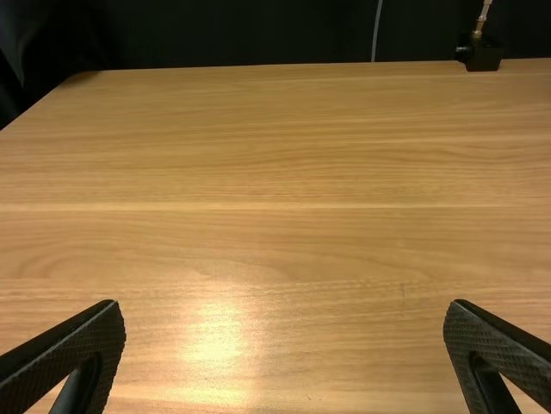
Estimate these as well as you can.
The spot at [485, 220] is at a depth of 287 millimeters.
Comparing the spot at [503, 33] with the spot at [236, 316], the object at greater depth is the spot at [503, 33].
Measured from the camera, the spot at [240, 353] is 214 millimeters away.
